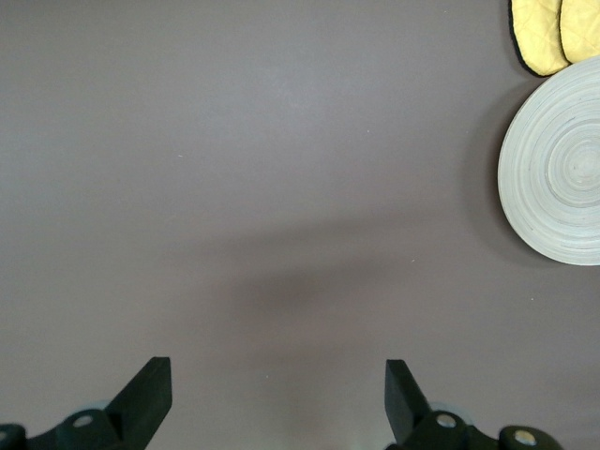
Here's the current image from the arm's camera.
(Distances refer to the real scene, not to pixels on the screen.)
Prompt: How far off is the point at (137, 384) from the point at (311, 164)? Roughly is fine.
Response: 45 centimetres.

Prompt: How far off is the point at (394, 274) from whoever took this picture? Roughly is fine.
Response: 58 centimetres.

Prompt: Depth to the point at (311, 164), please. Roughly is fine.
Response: 54 centimetres.

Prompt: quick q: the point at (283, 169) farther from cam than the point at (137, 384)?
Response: Yep.

